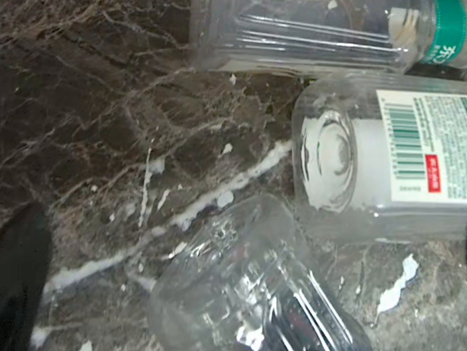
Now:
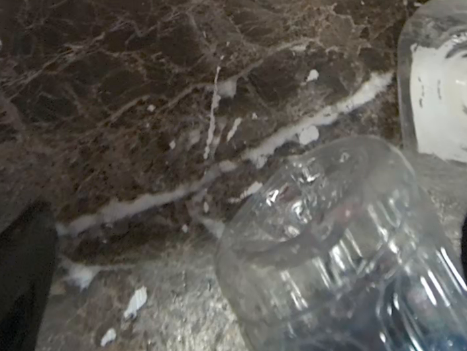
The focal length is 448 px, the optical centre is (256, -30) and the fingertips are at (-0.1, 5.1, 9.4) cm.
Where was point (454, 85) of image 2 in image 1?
[326, 151]
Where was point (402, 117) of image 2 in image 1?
[298, 177]
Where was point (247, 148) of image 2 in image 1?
[174, 215]
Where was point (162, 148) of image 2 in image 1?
[103, 221]
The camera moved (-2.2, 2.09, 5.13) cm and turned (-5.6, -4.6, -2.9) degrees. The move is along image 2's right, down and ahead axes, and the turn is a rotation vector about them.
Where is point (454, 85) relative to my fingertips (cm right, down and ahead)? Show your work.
In image 1: (326, 151)
Lens distortion: small
Corrected for the turn = (326, 151) rotated by (5.6, 4.6, 2.9) degrees = (352, 108)
Parallax in x = 352 - 454 = -102 px
Pixels from centre = 352 - 256 = 96 px
Depth = (focal length * move right - pixels from centre * move ahead) / parallax = (448 * (-2.2) - 96 * 5.13) / (-102) = (-985.6 - 492.48) / (-102) = -1478.08 / (-102) = 14.5 cm
Right of the camera: about 6.4 cm
Down from the camera: about 3.5 cm
From the fingertips = (right, down, depth) - fingertips = (6.4, 3.5, 14.5) - (-0.1, 5.1, 9.4) = (6.5, -1.6, 5.1) cm
Between the fingers? no
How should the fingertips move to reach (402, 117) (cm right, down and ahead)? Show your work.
In image 1: (298, 177)
Lens distortion: small
Corrected for the turn = (298, 177) rotated by (5.6, 4.6, 2.9) degrees = (323, 130)
Parallax in x = 323 - 402 = -79 px
Pixels from centre = 323 - 256 = 67 px
Depth = (focal length * move right - pixels from centre * move ahead) / parallax = (448 * (-2.2) - 67 * 5.13) / (-79) = (-985.6 - 343.71) / (-79) = -1329.31 / (-79) = 16.8 cm
Right of the camera: about 5.5 cm
Down from the camera: about 5.2 cm
From the fingertips = (right, down, depth) - fingertips = (5.5, 5.2, 16.8) - (-0.1, 5.1, 9.4) = (5.6, 0.1, 7.4) cm
Between the fingers? no
